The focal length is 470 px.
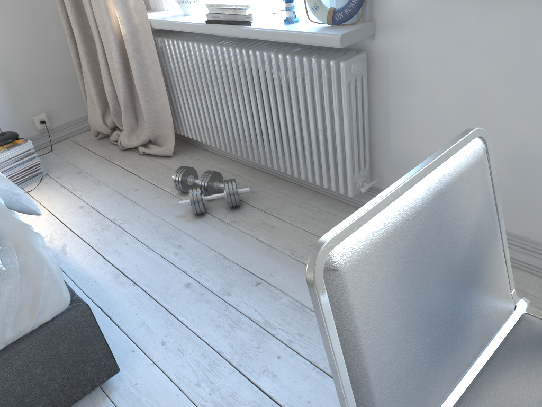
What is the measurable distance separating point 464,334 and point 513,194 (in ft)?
3.09

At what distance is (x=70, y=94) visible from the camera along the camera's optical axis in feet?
10.4

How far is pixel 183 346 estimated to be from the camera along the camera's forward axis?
4.90 feet

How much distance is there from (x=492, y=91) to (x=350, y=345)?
1140 millimetres

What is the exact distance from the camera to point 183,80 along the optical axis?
7.83 feet

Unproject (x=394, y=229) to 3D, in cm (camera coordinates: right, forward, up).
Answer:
(16, 60, -2)

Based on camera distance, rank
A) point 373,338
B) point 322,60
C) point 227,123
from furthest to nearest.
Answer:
point 227,123 > point 322,60 > point 373,338

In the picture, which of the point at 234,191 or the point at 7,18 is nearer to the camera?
the point at 234,191

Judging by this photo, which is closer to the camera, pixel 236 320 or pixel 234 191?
pixel 236 320

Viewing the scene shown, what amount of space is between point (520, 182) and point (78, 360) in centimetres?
142

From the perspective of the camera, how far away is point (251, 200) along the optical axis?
219 cm

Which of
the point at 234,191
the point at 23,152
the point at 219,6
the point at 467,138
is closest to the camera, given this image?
the point at 467,138

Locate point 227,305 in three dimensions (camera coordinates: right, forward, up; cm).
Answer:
(-15, 162, -32)

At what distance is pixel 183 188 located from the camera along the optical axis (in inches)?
89.8

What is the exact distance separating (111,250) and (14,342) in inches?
34.0

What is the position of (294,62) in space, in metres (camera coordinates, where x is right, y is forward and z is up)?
(0.09, 1.78, 0.57)

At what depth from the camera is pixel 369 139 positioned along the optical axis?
1861mm

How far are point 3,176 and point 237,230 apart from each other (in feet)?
3.19

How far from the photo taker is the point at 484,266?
0.77 m

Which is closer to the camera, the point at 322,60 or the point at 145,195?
the point at 322,60

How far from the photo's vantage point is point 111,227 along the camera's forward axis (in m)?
2.16

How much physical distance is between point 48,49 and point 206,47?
1.46 metres

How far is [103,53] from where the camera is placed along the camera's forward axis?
260 centimetres
